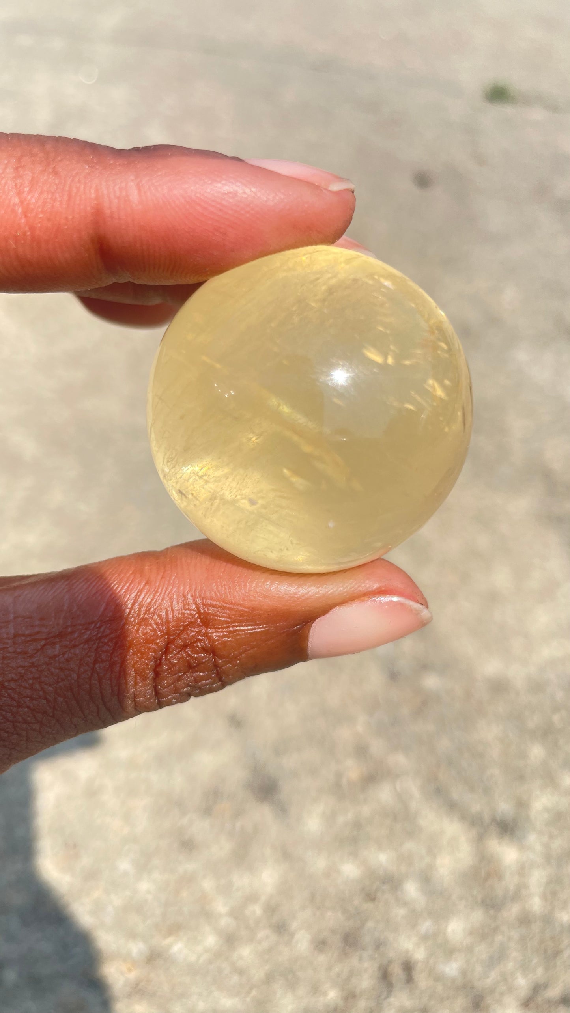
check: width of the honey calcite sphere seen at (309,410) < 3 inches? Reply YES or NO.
YES
